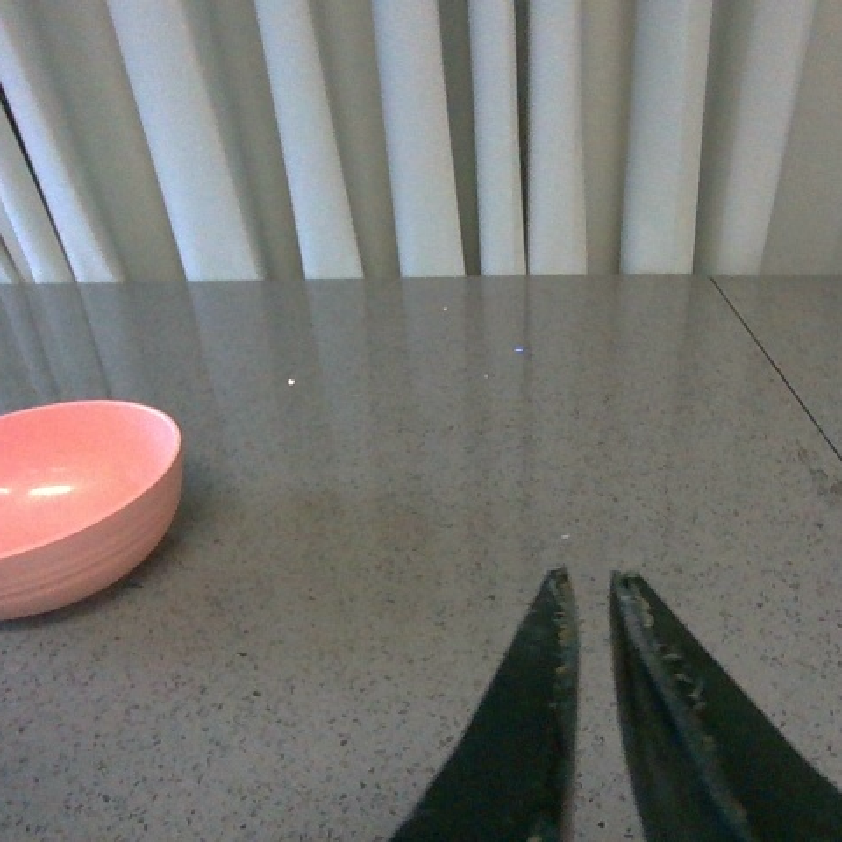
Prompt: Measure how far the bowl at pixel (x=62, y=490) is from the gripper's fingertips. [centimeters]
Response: 38.1 cm

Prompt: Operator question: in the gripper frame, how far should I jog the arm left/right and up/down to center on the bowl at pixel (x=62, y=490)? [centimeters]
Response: 25.6 cm left, 15.1 cm down

